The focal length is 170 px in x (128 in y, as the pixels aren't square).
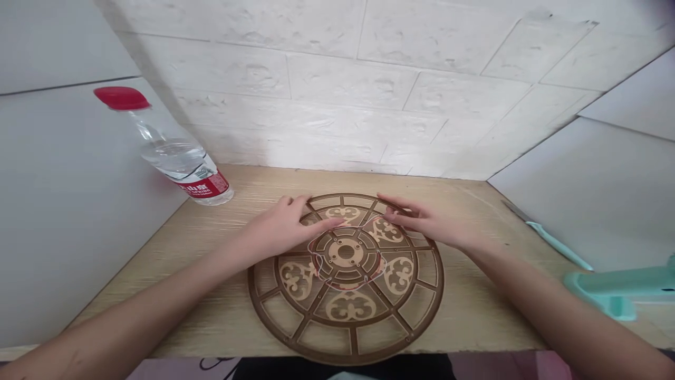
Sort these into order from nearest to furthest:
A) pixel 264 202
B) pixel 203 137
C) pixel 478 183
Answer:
pixel 264 202 < pixel 203 137 < pixel 478 183

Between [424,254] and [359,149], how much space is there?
30.4 cm

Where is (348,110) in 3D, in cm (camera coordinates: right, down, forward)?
(1.4, -19.7, 30.8)

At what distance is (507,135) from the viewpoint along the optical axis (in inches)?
14.17

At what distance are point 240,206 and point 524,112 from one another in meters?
0.591

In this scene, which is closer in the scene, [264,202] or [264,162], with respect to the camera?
[264,202]

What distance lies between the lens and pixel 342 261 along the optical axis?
23.1 centimetres

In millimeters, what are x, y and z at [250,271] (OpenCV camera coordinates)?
(-119, 141, 220)

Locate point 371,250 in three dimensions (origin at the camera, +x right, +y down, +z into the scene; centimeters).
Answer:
(4.4, 11.6, 24.3)

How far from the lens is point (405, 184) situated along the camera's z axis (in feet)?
1.396

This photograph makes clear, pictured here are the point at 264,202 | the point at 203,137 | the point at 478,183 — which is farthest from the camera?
the point at 478,183

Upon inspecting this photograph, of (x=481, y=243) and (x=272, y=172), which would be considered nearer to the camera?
(x=481, y=243)

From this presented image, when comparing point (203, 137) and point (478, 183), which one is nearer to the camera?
point (203, 137)

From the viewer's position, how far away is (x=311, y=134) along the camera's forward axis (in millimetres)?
350

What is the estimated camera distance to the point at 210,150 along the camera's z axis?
0.389 m

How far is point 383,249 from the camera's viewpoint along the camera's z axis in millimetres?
242

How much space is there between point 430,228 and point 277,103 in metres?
0.365

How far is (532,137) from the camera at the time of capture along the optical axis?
14.24 inches

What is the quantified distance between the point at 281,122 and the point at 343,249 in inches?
12.84

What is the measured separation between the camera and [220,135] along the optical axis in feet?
1.159

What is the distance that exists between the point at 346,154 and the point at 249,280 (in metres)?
0.350

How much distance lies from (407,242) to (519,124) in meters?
0.395

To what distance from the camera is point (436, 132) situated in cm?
35.3
